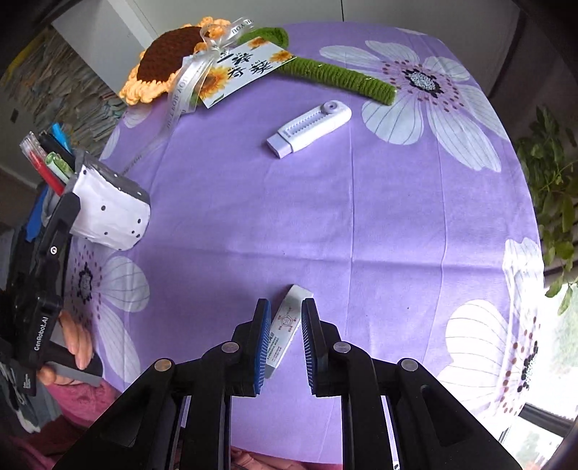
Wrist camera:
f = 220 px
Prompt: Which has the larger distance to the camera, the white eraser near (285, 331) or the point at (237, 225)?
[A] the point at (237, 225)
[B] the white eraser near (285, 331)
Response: A

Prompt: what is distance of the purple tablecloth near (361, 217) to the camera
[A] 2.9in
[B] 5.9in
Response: B

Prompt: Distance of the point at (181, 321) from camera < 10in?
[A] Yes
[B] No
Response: A

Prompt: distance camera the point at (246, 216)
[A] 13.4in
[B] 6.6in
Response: B

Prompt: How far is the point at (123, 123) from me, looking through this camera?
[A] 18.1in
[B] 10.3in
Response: B

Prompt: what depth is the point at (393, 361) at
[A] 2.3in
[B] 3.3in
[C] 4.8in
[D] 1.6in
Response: C

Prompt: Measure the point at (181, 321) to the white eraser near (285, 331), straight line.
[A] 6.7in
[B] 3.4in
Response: B

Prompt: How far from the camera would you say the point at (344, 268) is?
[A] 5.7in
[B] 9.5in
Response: A

